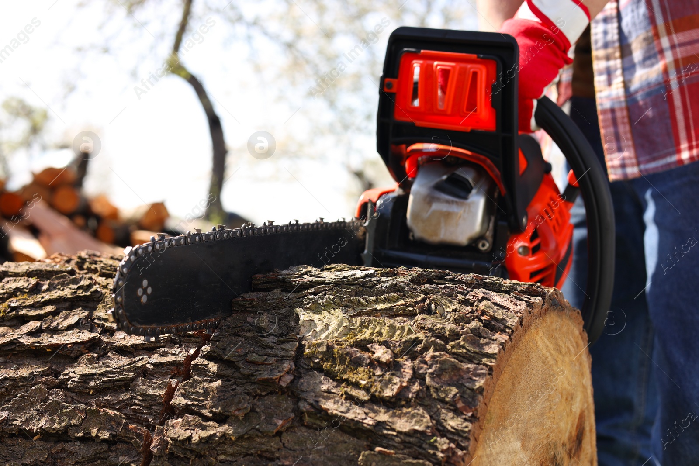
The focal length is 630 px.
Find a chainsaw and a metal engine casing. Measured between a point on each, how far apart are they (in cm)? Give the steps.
Chainsaw: at (425, 205), depth ≈ 70.6 cm
Metal engine casing: at (450, 204), depth ≈ 69.4 cm
Gap in the image plane ≈ 2.6 cm
Depth gap = 70.6 - 69.4 = 1.2 cm
Straight-line distance = sqrt(gap in the image plane^2 + depth gap^2) = sqrt(2.6^2 + 1.2^2) = 2.9 cm
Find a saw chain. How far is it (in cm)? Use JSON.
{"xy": [218, 271], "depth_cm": 61.6}
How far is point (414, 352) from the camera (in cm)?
53.7
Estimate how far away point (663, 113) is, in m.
0.835
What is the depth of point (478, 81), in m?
0.673
